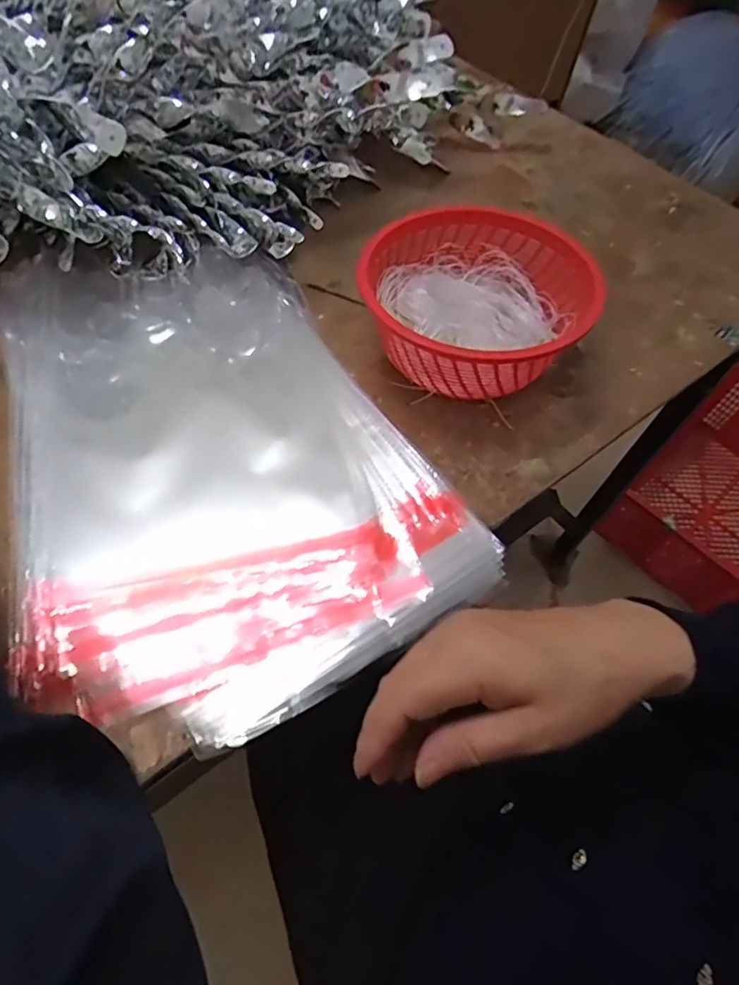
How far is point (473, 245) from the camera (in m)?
0.411
